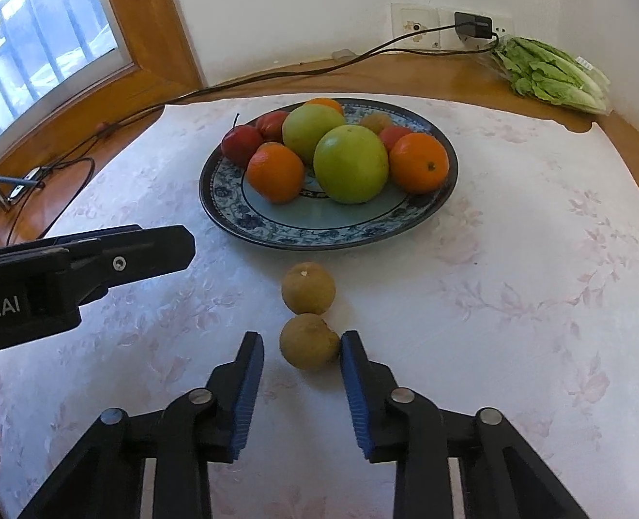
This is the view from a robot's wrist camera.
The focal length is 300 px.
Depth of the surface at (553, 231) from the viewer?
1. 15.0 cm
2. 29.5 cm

1

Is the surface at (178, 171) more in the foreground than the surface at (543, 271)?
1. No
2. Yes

1

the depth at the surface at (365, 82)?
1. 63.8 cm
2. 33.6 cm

2

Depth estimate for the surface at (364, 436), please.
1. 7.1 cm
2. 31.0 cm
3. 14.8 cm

1

